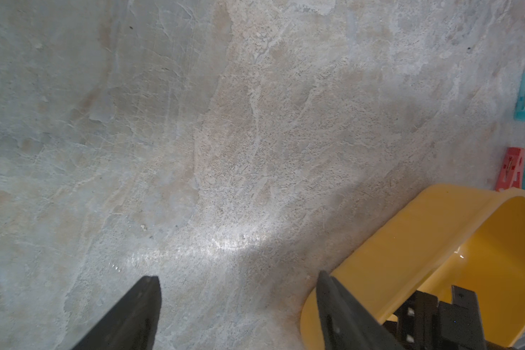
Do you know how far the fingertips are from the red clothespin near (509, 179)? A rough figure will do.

~39 centimeters

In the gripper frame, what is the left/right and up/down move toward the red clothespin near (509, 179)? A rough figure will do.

right by 33 centimeters; down by 8 centimeters

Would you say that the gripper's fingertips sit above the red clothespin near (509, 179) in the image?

no

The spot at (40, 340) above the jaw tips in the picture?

no

